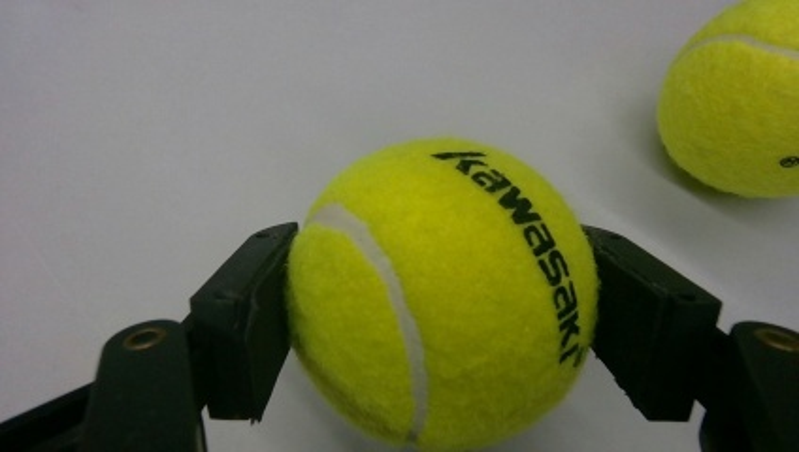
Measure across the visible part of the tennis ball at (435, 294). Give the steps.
Real size ≈ 5.0 cm
Edges: (289, 294), (596, 294)
Apparent size = 596 − 289 = 307 px
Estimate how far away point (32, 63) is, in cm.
19.2
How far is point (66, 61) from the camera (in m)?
0.192
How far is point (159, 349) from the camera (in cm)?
5.9
